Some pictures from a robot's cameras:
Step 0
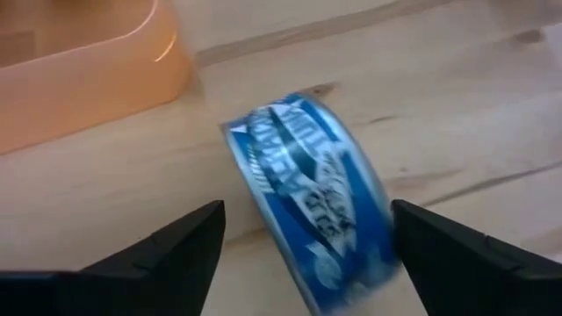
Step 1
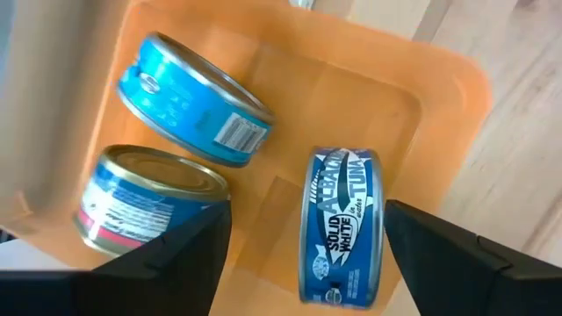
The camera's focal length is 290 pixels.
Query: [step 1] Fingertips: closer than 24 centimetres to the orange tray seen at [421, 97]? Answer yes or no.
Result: Yes.
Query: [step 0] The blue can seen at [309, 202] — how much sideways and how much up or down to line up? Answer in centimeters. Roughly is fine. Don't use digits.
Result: Left by zero centimetres, up by two centimetres.
